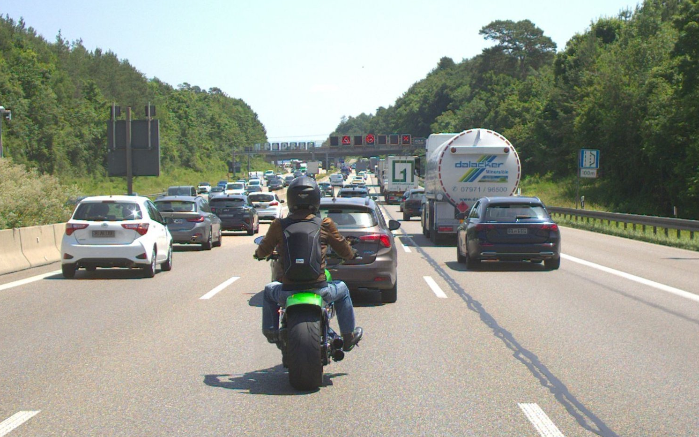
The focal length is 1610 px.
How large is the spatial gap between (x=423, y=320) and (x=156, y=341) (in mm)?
4050

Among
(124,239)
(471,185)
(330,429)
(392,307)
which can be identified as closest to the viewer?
(330,429)

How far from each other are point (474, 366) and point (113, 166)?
44.2m

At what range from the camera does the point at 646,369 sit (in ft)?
46.6

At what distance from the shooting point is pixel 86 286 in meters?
26.1

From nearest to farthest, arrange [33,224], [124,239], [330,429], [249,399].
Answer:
[330,429] < [249,399] < [124,239] < [33,224]

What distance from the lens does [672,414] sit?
11106 mm

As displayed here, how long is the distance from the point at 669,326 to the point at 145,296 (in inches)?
332

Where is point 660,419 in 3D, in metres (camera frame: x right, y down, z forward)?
(2.13, 1.37, 10.97)

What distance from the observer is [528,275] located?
1155 inches

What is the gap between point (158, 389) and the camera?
12574 millimetres

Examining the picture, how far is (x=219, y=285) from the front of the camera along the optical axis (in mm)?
26170

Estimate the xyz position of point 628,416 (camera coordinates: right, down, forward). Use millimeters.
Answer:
(1925, 1358, 11072)

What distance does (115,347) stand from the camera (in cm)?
1588

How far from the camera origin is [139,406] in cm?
1150

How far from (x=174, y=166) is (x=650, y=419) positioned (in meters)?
46.4

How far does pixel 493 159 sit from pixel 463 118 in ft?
4.78

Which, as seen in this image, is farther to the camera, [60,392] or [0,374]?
[0,374]

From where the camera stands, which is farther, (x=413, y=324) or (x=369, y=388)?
(x=413, y=324)

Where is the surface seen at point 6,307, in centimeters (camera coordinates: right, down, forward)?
(-454, 117, 2128)

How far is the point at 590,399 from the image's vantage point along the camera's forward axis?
1198cm

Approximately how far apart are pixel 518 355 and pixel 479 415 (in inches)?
163

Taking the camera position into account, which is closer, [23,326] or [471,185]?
[23,326]
